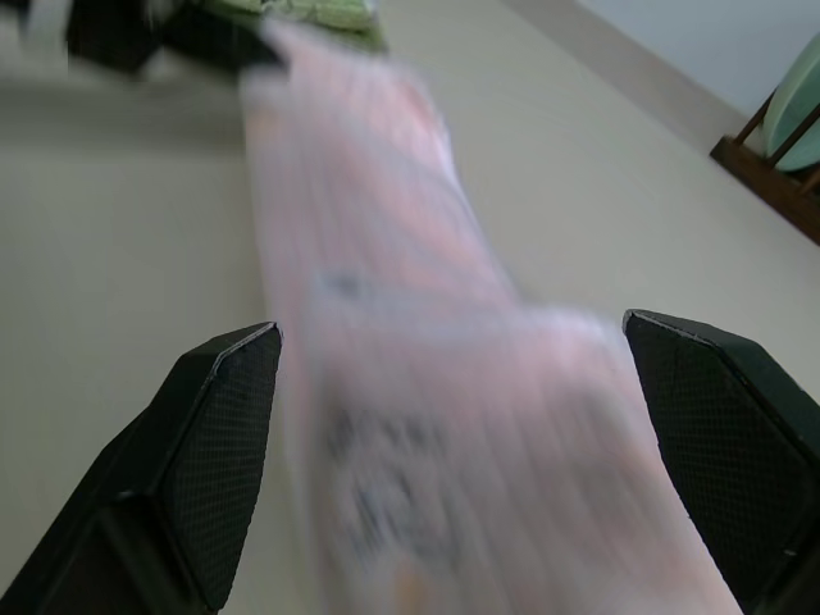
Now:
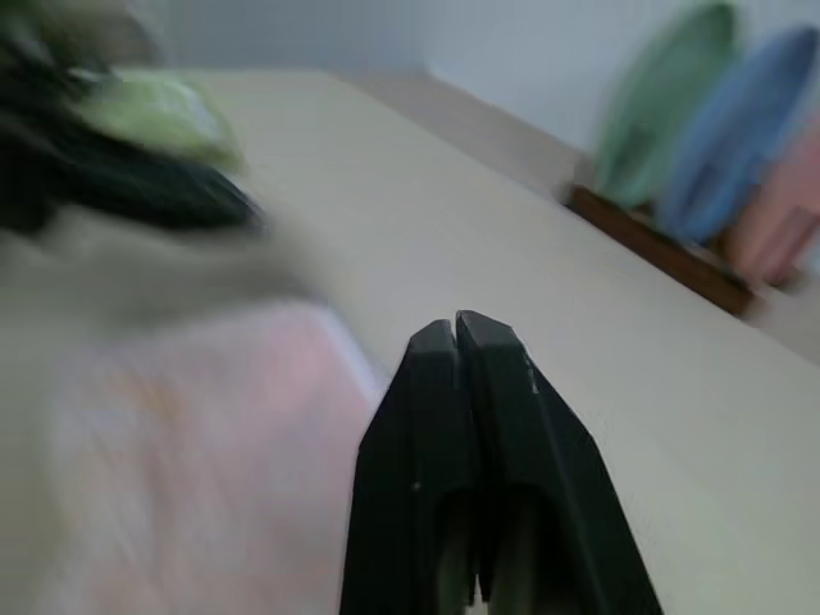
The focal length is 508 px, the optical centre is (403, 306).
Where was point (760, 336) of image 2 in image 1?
out of view
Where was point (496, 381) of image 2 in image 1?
on the gripper
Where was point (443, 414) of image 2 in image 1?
on the gripper
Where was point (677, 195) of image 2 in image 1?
out of view
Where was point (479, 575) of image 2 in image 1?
on the gripper
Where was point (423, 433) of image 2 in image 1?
on the gripper
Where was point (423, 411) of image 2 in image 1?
on the gripper
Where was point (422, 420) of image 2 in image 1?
on the gripper
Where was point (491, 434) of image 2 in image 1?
on the gripper
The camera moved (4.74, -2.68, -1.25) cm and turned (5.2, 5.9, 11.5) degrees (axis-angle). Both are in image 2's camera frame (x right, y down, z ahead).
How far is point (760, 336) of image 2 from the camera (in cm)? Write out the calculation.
In image 1: out of view, so can't triangulate
Estimated depth ≈ 37.9 cm
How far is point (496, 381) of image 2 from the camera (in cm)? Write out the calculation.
In image 1: it moves with the camera, so can't triangulate
Estimated depth ≈ 6.9 cm
